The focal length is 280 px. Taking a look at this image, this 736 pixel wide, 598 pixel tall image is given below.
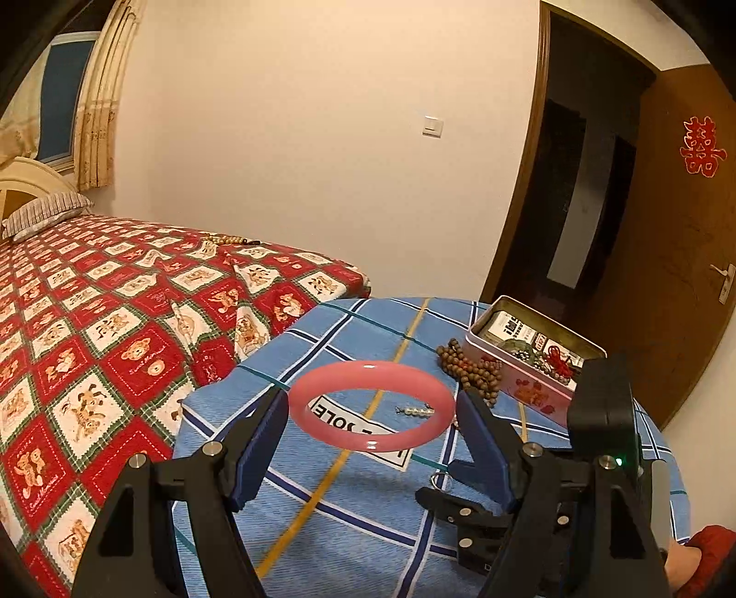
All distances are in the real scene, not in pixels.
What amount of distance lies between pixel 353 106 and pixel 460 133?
51.2 cm

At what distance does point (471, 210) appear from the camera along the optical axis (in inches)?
47.21

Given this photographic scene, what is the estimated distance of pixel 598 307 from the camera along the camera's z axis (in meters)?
1.30

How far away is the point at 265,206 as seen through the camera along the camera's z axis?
140.4 cm

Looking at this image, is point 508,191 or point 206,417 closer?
point 206,417

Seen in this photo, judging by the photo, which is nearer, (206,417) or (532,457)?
(532,457)

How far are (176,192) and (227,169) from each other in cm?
50.2

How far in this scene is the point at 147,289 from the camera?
1.086 ft

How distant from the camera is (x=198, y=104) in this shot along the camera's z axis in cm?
112.6

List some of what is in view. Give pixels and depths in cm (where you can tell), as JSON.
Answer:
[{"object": "blue checked cloth", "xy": [321, 496], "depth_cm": 15.9}, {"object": "brown door", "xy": [666, 257]}, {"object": "red bedspread", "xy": [92, 322]}, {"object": "light switch", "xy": [432, 126], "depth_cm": 104.7}, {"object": "red double-happiness character", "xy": [701, 146]}, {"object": "pink bangle", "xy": [371, 405]}]

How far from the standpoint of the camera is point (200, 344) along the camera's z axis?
0.27 meters

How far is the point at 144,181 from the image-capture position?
4.488 ft

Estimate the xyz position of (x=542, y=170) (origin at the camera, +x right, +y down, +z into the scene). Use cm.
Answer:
(169.6, -144.8, 215.4)

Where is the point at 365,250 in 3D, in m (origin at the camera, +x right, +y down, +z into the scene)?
(-0.029, -0.338, 1.413)

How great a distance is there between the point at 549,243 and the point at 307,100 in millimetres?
2641

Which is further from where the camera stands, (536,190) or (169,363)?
(536,190)

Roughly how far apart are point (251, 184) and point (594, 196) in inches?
124.16

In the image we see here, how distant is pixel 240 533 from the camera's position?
0.389ft
